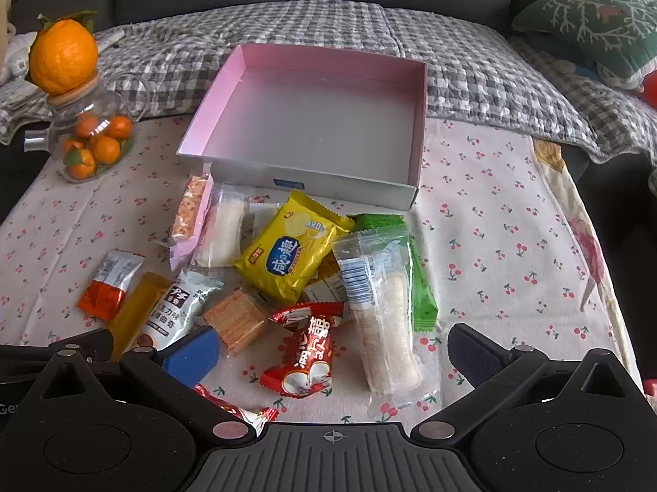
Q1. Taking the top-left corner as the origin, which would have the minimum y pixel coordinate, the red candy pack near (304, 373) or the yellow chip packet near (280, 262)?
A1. the yellow chip packet

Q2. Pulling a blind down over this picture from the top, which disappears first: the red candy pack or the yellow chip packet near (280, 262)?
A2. the yellow chip packet

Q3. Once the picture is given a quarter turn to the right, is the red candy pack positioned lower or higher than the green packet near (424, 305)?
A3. higher

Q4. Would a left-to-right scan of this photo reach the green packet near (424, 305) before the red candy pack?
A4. no

